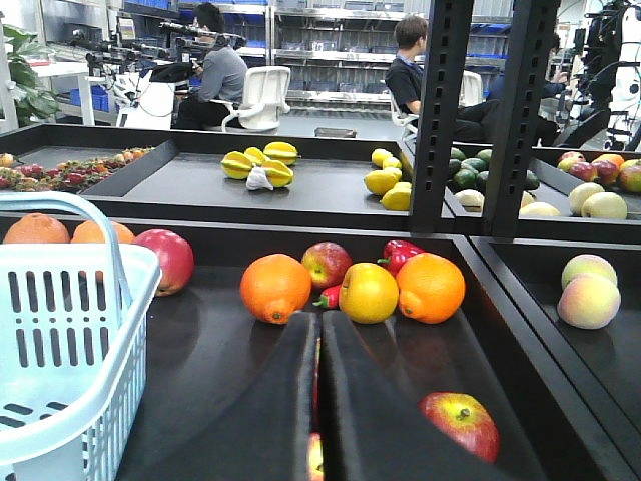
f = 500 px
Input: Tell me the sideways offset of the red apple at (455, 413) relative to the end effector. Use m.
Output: 0.119 m to the right
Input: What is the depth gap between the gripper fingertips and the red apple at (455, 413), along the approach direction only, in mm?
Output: 232 mm
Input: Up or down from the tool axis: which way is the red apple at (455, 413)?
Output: down
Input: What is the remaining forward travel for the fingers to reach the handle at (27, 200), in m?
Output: 0.239 m
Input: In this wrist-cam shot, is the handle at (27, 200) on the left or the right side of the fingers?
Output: left
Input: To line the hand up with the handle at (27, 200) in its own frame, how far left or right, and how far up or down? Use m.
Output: 0.202 m to the left, 0.042 m down
